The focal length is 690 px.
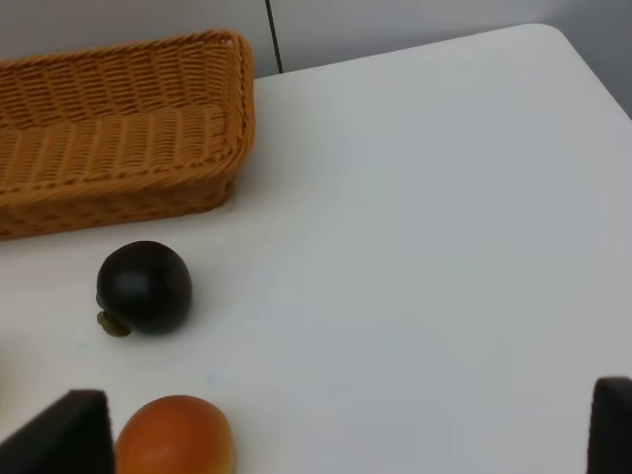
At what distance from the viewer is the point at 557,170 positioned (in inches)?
20.55

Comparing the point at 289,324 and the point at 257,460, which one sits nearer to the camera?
the point at 257,460

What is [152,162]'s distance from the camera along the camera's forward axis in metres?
0.585

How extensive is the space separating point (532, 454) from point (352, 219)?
0.693 ft

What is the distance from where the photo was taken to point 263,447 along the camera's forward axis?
403mm

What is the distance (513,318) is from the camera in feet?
1.440

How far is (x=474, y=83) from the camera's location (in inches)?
23.85

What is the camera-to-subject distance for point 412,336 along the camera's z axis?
440 millimetres

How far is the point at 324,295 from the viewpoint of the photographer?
0.471 meters

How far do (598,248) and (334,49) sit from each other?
320 millimetres

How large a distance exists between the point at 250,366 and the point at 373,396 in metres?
0.082

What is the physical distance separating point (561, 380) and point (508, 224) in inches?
5.05

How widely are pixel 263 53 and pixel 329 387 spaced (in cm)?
36.0

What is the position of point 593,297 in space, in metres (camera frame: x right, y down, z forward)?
(0.178, 0.039, 0.442)

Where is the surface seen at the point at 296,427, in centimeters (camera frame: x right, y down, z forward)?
(-1.2, 11.3, 40.8)

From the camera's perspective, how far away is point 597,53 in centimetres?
68.8

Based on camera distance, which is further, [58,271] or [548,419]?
[58,271]

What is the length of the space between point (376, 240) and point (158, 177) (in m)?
0.161

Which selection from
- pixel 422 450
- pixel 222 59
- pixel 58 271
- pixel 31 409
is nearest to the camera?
pixel 422 450

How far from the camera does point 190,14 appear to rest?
622 millimetres

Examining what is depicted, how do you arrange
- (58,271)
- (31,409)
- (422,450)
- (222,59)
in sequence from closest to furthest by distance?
(422,450) < (31,409) < (58,271) < (222,59)

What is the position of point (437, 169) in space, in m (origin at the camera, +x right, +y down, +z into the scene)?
(0.095, -0.053, 0.540)

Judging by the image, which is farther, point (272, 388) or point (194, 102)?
point (194, 102)
